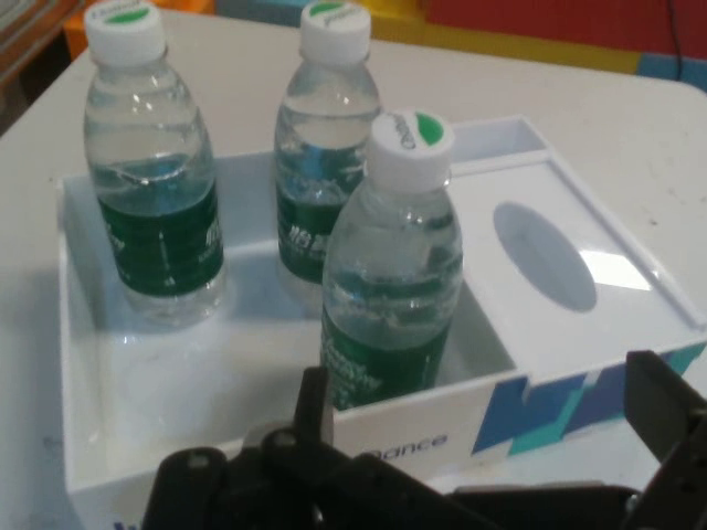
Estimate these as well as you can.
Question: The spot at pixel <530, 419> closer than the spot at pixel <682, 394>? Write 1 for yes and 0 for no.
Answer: 0

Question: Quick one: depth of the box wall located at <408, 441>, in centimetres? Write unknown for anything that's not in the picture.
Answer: Looking through the camera, the box wall located at <408, 441> is about 30.8 cm away.

